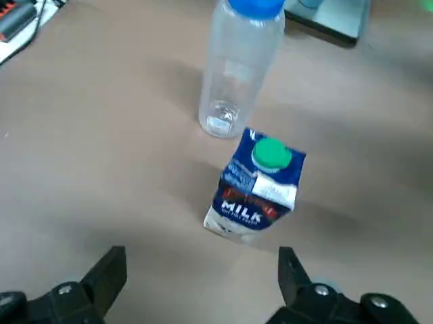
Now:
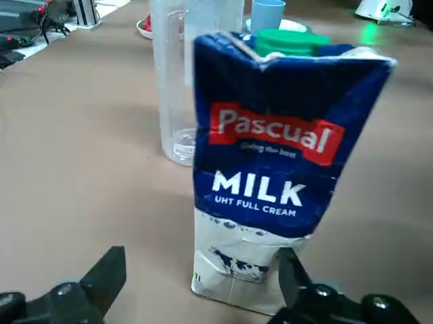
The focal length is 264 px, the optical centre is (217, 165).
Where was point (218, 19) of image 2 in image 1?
[255, 66]
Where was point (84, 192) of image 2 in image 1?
[143, 145]
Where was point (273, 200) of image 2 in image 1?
[248, 217]
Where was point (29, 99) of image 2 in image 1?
[97, 42]
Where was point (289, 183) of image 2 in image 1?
[256, 213]
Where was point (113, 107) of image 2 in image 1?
[164, 64]
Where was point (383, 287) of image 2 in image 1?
[309, 246]
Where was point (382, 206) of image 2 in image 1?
[338, 197]
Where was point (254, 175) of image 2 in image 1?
[241, 205]
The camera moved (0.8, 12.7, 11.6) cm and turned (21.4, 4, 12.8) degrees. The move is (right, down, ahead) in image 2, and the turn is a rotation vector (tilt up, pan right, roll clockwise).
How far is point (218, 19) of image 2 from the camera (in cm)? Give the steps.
In image 1: (255, 66)
Lens distortion: small
Without the rotation = (255, 66) rotated by (-21.4, -4, -12.8) degrees = (224, 165)
Parallax in y = 165 − 19 = 146 px
Pixels from centre = 165 − 165 = 0 px
Depth = (focal length × move down − pixels from centre × move ahead) / parallax = (264 × 12.7 − 0 × 11.6) / 146 = (3352.8 − 0) / 146 = 3352.8 / 146 = 23.0 cm
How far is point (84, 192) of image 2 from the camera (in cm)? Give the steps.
In image 1: (143, 145)
Lens distortion: small
Without the rotation = (143, 145) rotated by (-21.4, -4, -12.8) degrees = (127, 267)
Parallax in y = 267 − 192 = 75 px
Pixels from centre = 267 − 165 = 102 px
Depth = (focal length × move down − pixels from centre × move ahead) / parallax = (264 × 12.7 − 102 × 11.6) / 75 = (3352.8 − 1183.2) / 75 = 2169.6 / 75 = 28.9 cm
